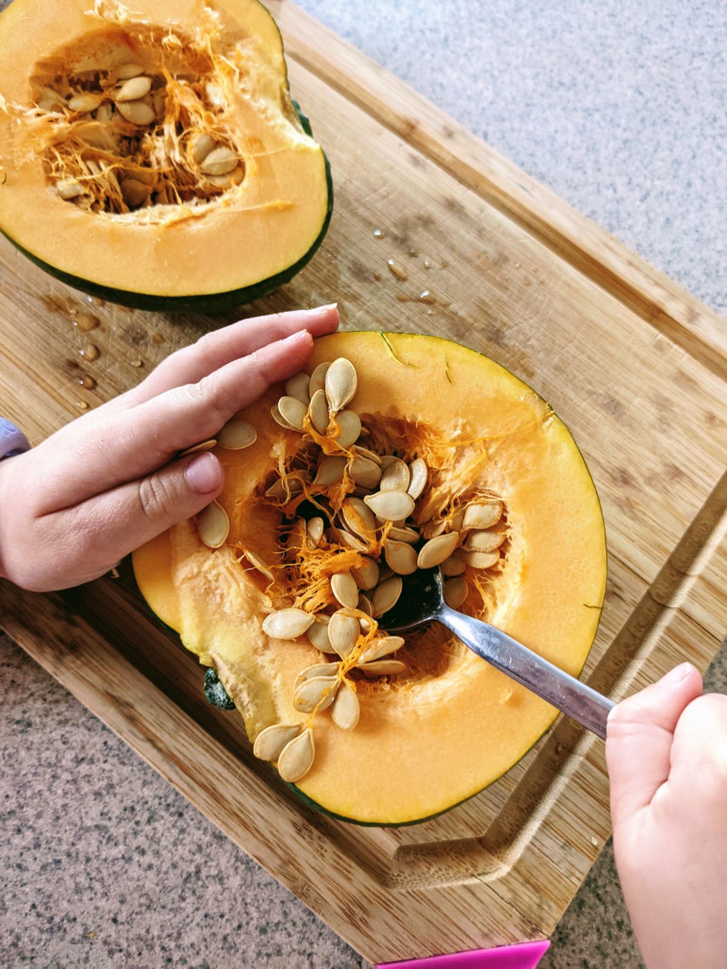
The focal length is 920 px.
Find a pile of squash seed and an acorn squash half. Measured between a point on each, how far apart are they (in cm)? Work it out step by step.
Pile of squash seed: pixel (361, 532), depth ≈ 30.7 cm
Acorn squash half: pixel (439, 677), depth ≈ 30.2 cm
Gap across the image ≈ 5.4 cm
Depth gap = 30.7 - 30.2 = 0.5 cm
Straight-line distance = √(gap across the image² + depth gap²) = √(5.4² + 0.5²) = 5.4 cm
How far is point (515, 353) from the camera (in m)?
0.375
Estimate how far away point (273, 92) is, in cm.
32.7
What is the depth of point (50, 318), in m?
0.370
